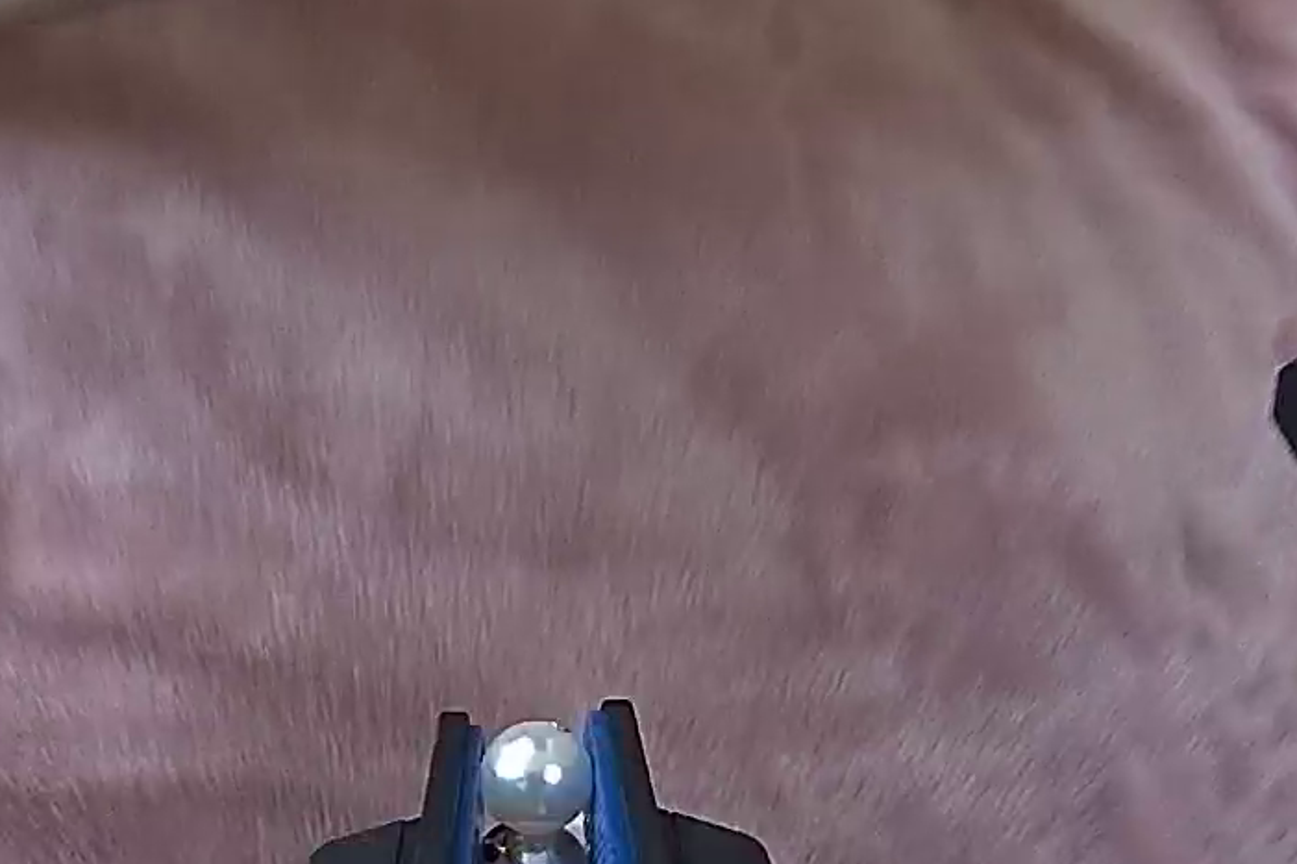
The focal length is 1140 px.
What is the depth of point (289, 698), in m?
0.179
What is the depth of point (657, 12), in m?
0.244
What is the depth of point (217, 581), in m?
0.184
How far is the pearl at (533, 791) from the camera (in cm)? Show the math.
Physical size ~ 1.1 cm
Edges: (533, 722), (533, 835)
Size in pixels = 835 - 722 = 113 px
Depth = focal length * physical size / size in pixels = 1140 * 1.1 / 113 = 11.1 cm
